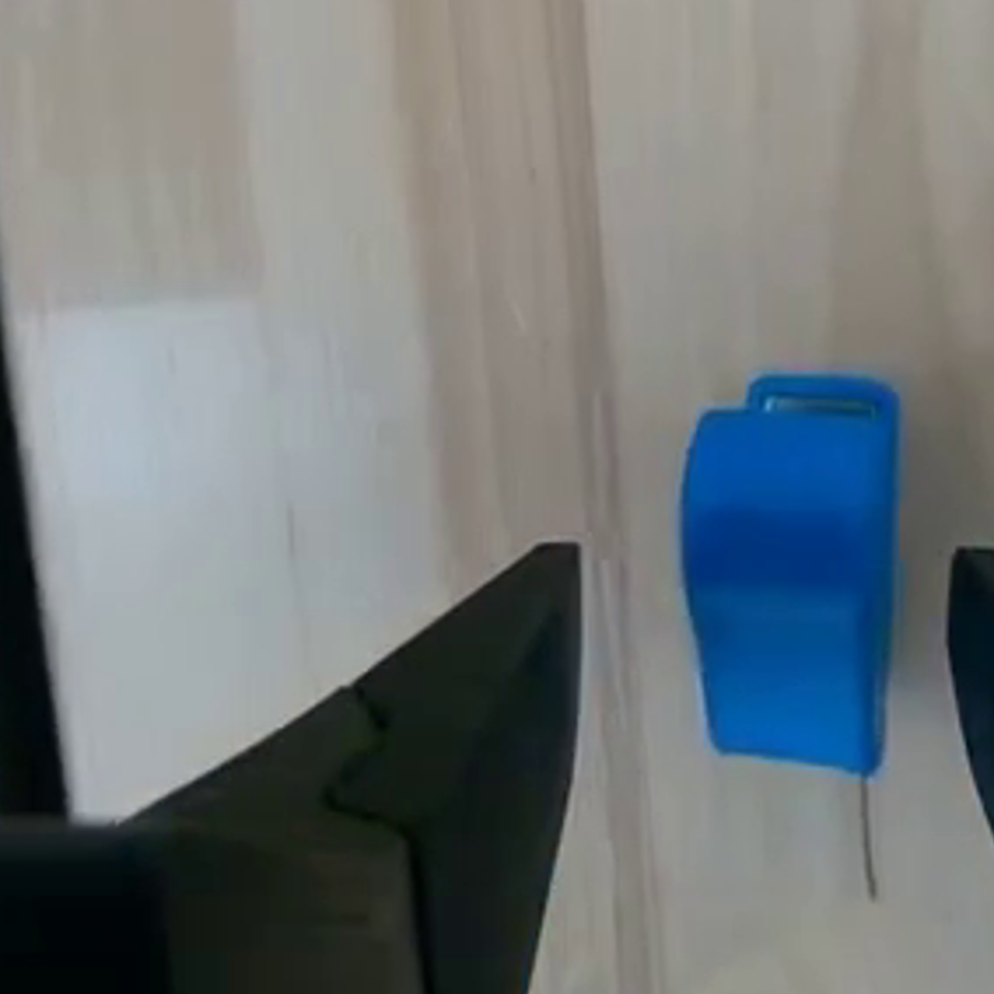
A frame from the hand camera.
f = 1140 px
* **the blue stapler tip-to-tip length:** 1.5 inches
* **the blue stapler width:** 0.8 inches
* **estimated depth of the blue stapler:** 4.2 inches
